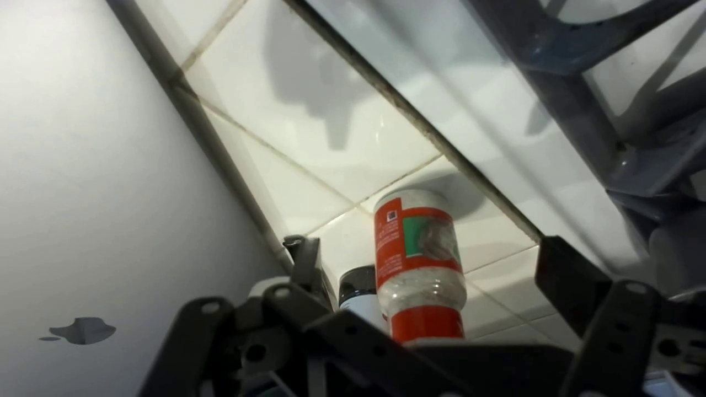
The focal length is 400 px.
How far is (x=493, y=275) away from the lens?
0.982 feet

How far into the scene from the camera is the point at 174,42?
159 millimetres

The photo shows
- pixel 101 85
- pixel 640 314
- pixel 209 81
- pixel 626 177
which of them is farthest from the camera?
pixel 626 177

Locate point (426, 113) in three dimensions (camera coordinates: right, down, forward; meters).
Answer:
(0.033, -0.041, 0.188)

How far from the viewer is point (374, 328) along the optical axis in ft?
0.305

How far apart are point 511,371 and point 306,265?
0.227ft

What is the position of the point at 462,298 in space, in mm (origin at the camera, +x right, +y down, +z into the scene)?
(51, 47, 195)

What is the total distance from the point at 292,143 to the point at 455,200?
0.098 m

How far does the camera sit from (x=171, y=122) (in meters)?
0.170

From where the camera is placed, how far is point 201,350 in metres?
0.091

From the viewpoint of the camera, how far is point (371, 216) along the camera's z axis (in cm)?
24.5

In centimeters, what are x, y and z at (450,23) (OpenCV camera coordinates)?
(3.7, -6.9, 15.7)

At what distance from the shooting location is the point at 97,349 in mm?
276

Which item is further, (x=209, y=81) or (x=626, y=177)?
(x=626, y=177)

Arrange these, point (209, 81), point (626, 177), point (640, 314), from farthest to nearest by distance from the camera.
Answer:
point (626, 177)
point (209, 81)
point (640, 314)

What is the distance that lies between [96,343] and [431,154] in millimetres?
250

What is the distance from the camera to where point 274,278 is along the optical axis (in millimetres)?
279

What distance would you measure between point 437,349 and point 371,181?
0.445ft

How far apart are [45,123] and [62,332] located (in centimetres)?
16.1

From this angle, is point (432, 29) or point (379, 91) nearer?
point (432, 29)

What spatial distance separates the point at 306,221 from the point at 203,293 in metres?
0.085

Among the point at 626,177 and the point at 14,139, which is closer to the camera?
the point at 14,139

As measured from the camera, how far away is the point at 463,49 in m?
0.165
